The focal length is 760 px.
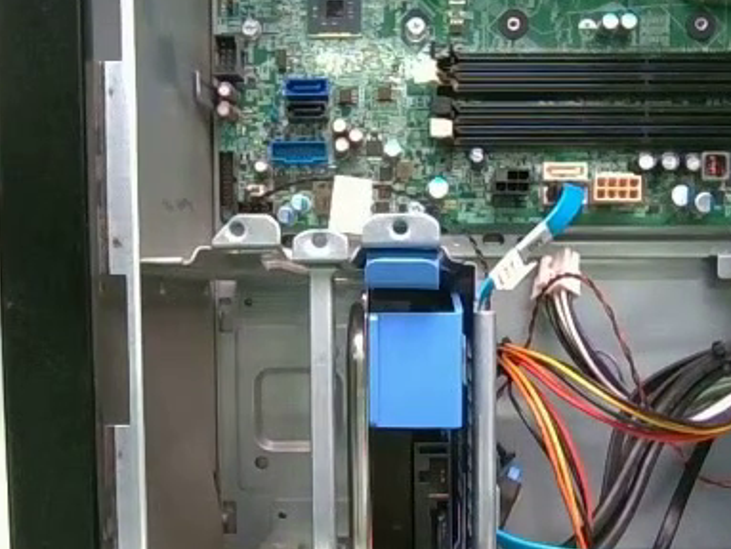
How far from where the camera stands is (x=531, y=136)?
0.30 metres

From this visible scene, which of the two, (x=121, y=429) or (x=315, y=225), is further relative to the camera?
(x=315, y=225)

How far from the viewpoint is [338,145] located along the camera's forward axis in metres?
0.30

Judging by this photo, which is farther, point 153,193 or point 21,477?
point 153,193

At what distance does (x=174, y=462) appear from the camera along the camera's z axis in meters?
0.25

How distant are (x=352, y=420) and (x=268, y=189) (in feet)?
0.51

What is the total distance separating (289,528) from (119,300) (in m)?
0.19

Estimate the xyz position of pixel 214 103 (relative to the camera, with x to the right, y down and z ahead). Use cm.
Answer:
(-6.0, -6.8, 31.2)

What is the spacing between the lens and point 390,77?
0.31 m

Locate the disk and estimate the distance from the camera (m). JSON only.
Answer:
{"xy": [417, 370], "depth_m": 0.168}

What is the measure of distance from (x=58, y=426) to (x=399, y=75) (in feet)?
0.67

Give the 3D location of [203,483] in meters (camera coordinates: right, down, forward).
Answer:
(-0.063, 0.081, 0.288)

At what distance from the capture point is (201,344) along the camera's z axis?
0.978 ft

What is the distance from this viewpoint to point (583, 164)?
0.977ft

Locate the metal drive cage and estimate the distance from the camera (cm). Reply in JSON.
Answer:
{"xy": [271, 508], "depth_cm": 32.1}

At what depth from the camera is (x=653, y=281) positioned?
0.31 metres

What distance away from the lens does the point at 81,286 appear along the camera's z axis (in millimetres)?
157

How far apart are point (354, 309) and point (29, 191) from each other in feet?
0.24

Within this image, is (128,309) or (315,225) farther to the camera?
(315,225)
